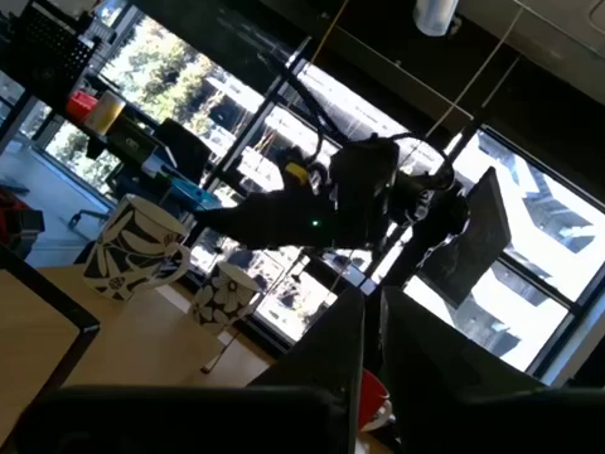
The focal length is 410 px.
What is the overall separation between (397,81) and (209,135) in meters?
1.582

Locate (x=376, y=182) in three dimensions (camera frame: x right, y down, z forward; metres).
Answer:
(0.072, -0.043, 0.393)

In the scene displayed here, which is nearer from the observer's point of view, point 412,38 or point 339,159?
point 339,159

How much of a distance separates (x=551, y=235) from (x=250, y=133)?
99.62 inches

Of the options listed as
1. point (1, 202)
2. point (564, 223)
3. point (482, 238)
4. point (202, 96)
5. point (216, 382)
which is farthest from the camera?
point (202, 96)

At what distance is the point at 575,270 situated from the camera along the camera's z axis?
2.993 metres

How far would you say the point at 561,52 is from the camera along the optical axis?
2658mm

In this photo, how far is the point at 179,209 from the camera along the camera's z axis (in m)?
2.155

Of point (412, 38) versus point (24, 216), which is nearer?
point (24, 216)

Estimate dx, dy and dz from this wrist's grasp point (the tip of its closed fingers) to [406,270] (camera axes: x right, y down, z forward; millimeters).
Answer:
(169, 57, 610)

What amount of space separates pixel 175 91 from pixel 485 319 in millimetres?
3158

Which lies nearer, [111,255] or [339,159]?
[339,159]

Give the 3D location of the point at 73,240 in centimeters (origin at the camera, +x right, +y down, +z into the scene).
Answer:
(-150.2, 8.8, 278.8)

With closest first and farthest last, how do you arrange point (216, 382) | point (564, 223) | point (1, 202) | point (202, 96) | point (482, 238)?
1. point (216, 382)
2. point (482, 238)
3. point (1, 202)
4. point (564, 223)
5. point (202, 96)

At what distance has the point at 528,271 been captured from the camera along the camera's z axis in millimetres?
3065

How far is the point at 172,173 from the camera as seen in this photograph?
7.476 ft

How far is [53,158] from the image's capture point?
141.91 inches

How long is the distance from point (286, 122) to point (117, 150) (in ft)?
5.161

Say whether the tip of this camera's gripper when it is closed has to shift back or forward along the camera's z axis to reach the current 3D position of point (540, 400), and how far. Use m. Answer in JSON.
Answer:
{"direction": "back", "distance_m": 0.072}

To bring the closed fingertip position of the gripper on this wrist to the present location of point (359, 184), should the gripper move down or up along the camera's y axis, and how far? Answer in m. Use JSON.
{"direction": "up", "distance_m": 0.061}

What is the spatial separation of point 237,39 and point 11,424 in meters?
3.569

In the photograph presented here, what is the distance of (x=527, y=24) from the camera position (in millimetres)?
2659

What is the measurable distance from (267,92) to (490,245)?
2.558 metres

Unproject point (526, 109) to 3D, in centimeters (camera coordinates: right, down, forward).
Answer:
(165.7, -87.3, 290.2)

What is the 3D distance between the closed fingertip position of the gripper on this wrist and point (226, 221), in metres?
0.357

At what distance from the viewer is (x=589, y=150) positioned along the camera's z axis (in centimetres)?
282.5

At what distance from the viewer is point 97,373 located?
0.360 m
